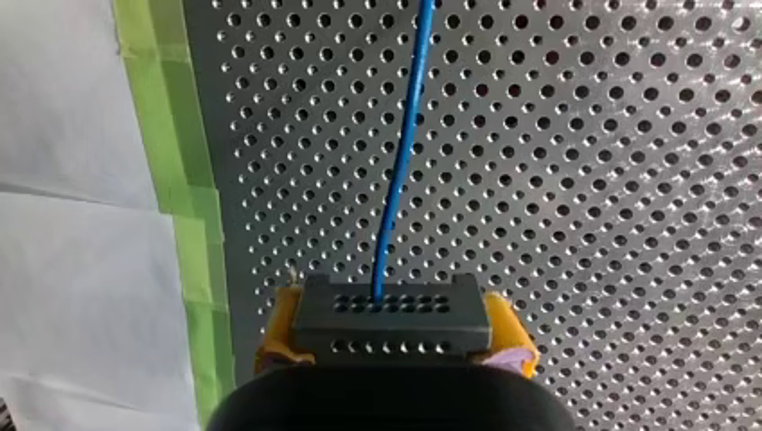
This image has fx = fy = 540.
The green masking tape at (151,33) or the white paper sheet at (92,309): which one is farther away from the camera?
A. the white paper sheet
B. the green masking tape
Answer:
A.
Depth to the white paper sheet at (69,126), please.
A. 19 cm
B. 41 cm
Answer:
B.
